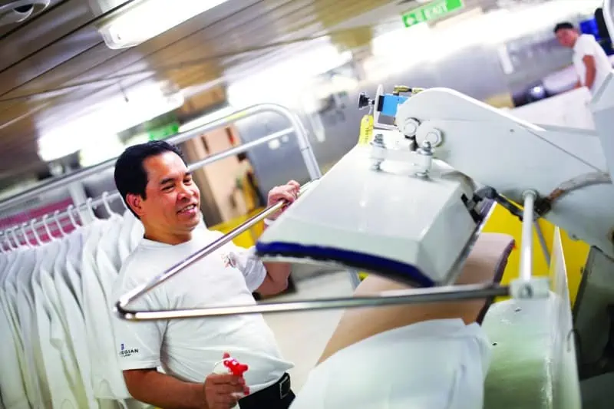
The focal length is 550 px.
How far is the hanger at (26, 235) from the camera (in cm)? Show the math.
Edge pixels: (24, 222), (29, 245)
True size ~ 10.9 cm
Size in the image = sqrt((29 - 24)**2 + (245 - 222)**2) = 24 px
Distance = focal length * true size / size in the image = 550 * 10.9 / 24 = 249.8 cm
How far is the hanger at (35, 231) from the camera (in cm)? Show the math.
Edge pixels: (32, 219), (39, 245)
True size ~ 12.1 cm
Size in the image = sqrt((39 - 32)**2 + (245 - 219)**2) = 27 px
Distance = focal length * true size / size in the image = 550 * 12.1 / 27 = 246.5 cm
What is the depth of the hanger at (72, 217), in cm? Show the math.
Edge pixels: (68, 205), (76, 228)
True size ~ 10.7 cm
Size in the image = sqrt((76 - 68)**2 + (228 - 205)**2) = 24 px
Distance = focal length * true size / size in the image = 550 * 10.7 / 24 = 245.2 cm
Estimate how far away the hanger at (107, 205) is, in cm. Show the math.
Edge pixels: (103, 191), (112, 216)
True size ~ 11.1 cm
Size in the image = sqrt((112 - 103)**2 + (216 - 191)**2) = 27 px
Distance = focal length * true size / size in the image = 550 * 11.1 / 27 = 226.1 cm
